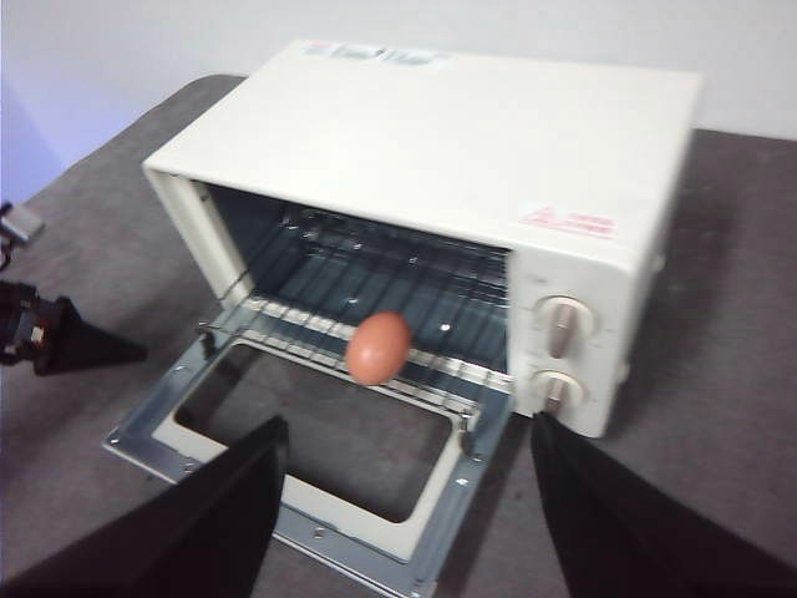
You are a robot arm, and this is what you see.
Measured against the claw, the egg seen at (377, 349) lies left.
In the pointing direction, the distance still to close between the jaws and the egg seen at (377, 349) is 26.4 centimetres.
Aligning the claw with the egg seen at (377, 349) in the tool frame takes 2.3 centimetres to the left and 11.2 centimetres down.
